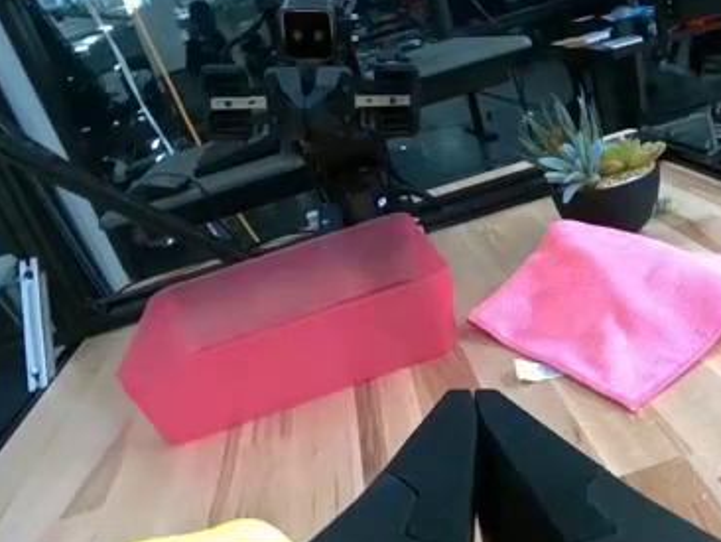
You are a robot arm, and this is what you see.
With respect to the fingers, the hot pink towel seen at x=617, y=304 is located on the right.
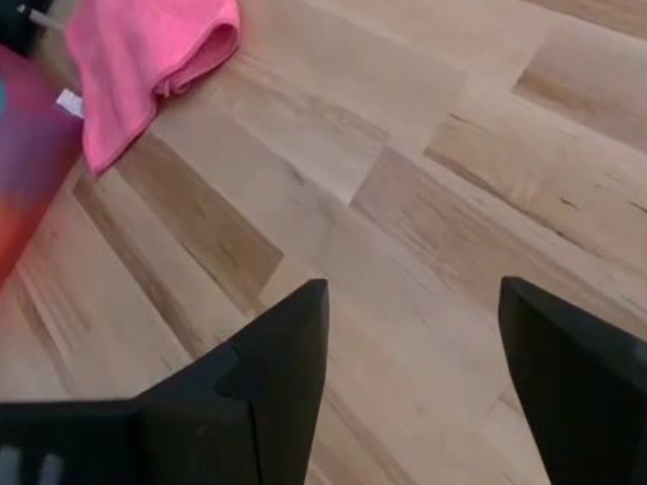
With respect to the fingers, the pink towel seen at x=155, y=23 is located on the left.
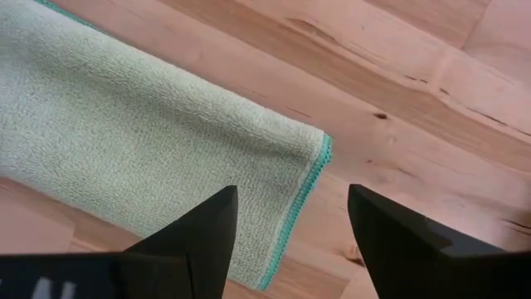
With respect to the fingers, the green towel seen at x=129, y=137 is located on the left.
